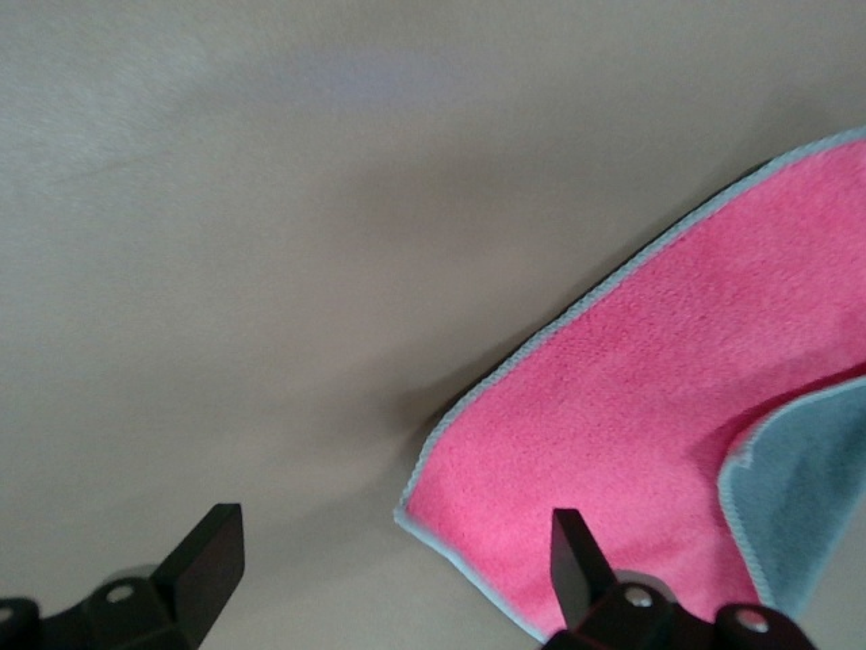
Tell me if the towel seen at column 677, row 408 is further right than the fingers. Yes or no?
yes
gripper pushed 5 centimetres where it points... still short of the towel? Yes or no?
yes
In the image, to point at the towel, up or down for the end effector?
up
